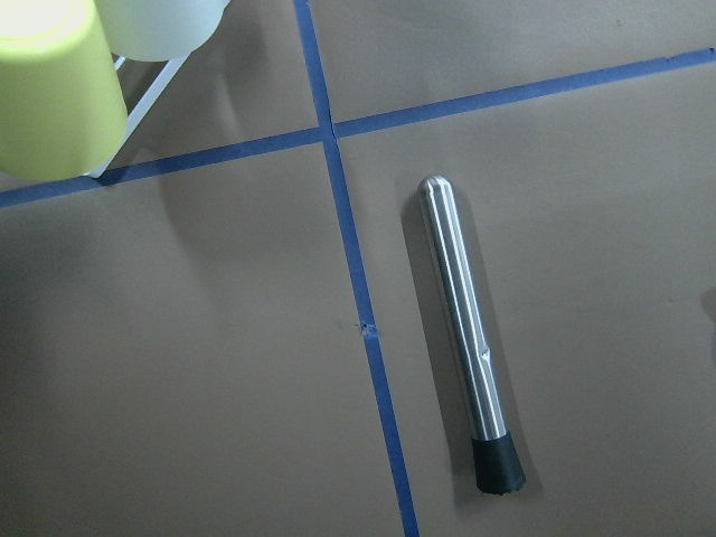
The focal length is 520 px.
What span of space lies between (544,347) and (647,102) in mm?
178

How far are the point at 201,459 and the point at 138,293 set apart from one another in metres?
0.119

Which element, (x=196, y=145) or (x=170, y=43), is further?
(x=196, y=145)

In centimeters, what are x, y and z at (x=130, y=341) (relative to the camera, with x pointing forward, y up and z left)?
(34.4, -4.7, 15.1)

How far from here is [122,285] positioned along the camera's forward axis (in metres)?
0.343

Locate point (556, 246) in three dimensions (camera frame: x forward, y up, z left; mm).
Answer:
(350, 17, -133)

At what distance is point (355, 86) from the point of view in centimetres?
34.1

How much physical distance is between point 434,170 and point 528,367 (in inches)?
5.81

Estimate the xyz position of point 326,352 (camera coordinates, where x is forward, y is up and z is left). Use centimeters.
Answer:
(34.9, -5.5, 2.2)

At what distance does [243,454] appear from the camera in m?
0.350

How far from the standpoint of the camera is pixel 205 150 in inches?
13.39

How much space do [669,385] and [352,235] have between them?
24.1 centimetres

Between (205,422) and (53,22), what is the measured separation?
0.250 metres

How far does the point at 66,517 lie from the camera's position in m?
0.349

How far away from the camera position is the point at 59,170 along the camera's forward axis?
24.4 cm

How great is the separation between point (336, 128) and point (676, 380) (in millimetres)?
289

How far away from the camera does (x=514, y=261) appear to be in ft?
1.148

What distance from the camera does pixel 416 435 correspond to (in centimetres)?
35.3

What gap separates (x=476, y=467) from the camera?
1.123ft

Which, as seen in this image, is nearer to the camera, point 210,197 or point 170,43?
point 170,43
